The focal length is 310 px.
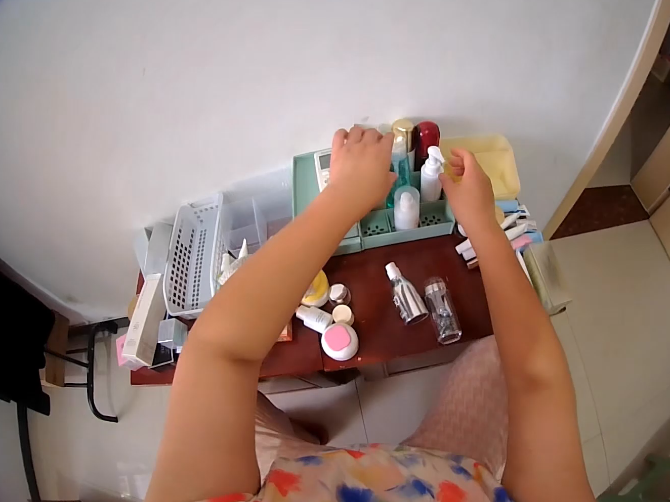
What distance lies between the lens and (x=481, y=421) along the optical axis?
1.334 feet

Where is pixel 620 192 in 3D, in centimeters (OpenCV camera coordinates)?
(143.8, -33.9, 107.3)

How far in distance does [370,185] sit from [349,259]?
0.860 feet

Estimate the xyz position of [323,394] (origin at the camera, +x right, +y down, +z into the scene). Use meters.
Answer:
(-0.050, 0.461, 0.936)

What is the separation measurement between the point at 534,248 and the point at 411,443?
16.78 inches

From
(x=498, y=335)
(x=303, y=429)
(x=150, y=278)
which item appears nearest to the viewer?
(x=498, y=335)

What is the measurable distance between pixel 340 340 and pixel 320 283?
10.6cm

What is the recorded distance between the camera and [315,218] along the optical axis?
0.35 m

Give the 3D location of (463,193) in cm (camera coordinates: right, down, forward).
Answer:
(17.8, -8.3, 40.4)

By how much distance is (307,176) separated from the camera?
580 mm

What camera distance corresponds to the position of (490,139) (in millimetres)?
587

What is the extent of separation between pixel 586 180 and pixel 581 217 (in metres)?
0.54

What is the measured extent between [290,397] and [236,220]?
1.984ft

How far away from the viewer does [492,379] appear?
1.390ft

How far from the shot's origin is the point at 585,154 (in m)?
0.58

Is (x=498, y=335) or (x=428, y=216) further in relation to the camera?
(x=428, y=216)

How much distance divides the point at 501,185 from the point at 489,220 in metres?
0.33

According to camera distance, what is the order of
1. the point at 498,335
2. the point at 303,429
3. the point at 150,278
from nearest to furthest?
the point at 498,335
the point at 150,278
the point at 303,429

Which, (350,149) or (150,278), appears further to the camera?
(150,278)

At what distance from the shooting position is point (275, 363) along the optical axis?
55.4cm

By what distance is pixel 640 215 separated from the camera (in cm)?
99.5

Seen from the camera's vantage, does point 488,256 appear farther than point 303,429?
No

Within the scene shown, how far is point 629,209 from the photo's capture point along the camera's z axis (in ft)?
3.32
